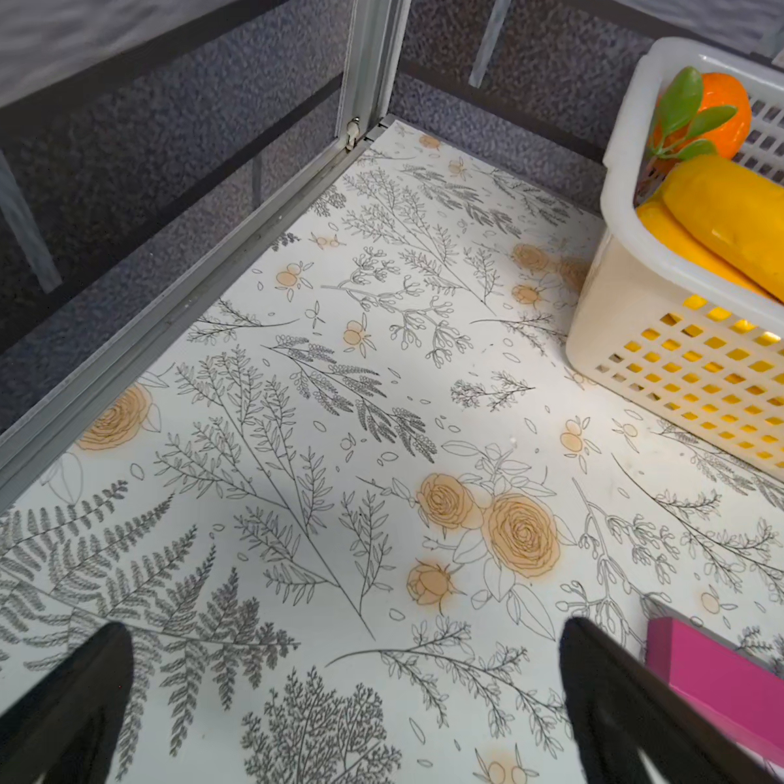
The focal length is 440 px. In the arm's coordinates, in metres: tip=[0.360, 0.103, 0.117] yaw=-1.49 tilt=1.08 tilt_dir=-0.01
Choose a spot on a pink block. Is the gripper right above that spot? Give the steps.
Pink block: at (725, 686)
Going straight down, the gripper lands at: (300, 673)
Error right in the picture ≈ 0.179 m
Error up in the picture ≈ -0.003 m
Picture right, in the arm's axes = (cos(yaw), sin(yaw)) = (cos(-1.49), sin(-1.49)) = (0.081, -0.997)
Picture up, in the arm's axes = (-sin(yaw), cos(yaw)) = (0.997, 0.081)
Move = error right × picture right + error up × picture up = 0.179 × (0.081, -0.997) + (-0.003) × (0.997, 0.081) = (0.012, -0.179) m
Goal = tip + move = (0.360, 0.103) + (0.012, -0.179) = (0.372, -0.076) m
Distance to move = √(0.012² + (-0.179)²) = 0.179 m
Lined up (within 0.02 m)? 0.179 ≥ 0.02, so no
